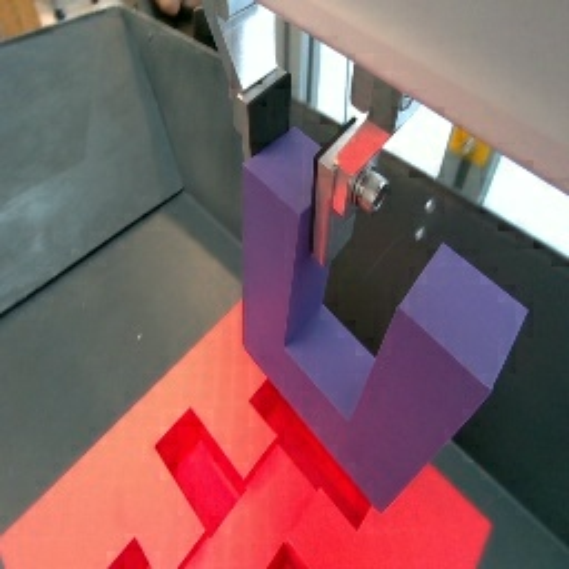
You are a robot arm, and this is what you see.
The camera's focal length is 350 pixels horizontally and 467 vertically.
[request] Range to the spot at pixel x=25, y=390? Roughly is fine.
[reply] About 34 centimetres.
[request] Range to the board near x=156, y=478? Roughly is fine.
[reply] About 24 centimetres.
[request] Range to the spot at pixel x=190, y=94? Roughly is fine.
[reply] About 44 centimetres.
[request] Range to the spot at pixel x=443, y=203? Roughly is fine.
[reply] About 27 centimetres.
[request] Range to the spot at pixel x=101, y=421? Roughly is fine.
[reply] About 32 centimetres.
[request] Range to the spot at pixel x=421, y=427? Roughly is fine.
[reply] About 12 centimetres.
